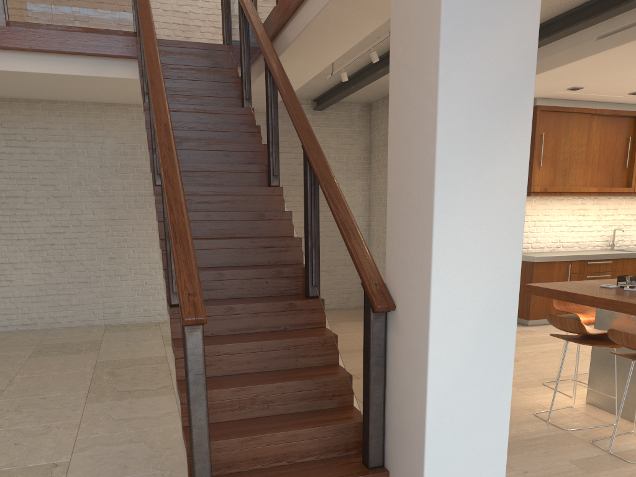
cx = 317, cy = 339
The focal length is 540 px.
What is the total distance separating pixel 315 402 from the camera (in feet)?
10.3

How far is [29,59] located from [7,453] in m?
4.07

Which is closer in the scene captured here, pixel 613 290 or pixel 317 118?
pixel 613 290

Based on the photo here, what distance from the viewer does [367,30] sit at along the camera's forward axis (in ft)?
13.9

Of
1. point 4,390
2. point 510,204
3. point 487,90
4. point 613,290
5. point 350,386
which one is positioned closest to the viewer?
point 487,90

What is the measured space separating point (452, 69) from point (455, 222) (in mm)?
579

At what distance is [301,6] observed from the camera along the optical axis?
4211 millimetres

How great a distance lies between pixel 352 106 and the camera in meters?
7.87

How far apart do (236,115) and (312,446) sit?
3478 millimetres

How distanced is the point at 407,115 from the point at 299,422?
5.38ft

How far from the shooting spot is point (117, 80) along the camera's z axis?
573 cm

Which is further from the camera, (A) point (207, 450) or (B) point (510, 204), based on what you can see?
(A) point (207, 450)

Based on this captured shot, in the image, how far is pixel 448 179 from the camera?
7.17 ft

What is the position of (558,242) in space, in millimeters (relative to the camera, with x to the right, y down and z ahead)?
(3392, -1365, 7630)

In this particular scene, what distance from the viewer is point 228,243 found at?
149 inches

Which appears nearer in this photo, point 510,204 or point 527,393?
point 510,204

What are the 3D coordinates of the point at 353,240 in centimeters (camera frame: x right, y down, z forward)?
(18, -52, 285)

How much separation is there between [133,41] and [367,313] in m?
4.57

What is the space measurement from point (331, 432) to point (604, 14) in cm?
376

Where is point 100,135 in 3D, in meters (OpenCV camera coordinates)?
(-2.79, -2.62, 6.93)

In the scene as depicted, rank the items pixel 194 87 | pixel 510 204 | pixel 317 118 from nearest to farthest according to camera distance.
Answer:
pixel 510 204 → pixel 194 87 → pixel 317 118

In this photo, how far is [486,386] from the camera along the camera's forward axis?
246 centimetres

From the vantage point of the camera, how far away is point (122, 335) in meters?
6.82
